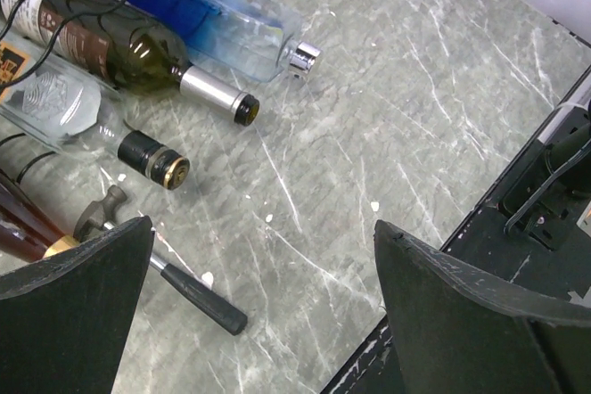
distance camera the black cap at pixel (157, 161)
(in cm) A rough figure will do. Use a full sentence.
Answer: Relative to the camera, the black cap at pixel (157, 161) sits at a depth of 29 centimetres.
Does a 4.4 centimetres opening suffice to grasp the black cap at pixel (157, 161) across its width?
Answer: Yes.
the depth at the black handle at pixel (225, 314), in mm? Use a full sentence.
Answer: The estimated depth of the black handle at pixel (225, 314) from the camera is 308 millimetres.
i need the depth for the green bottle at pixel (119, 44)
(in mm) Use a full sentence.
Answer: From the viewpoint of this photo, the green bottle at pixel (119, 44) is 332 millimetres away.
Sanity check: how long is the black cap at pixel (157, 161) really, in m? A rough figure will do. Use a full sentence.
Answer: In real life, the black cap at pixel (157, 161) is about 0.05 metres long.
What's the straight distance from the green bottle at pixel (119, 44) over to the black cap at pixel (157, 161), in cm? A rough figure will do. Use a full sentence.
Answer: The real-world distance between the green bottle at pixel (119, 44) and the black cap at pixel (157, 161) is approximately 12 centimetres.
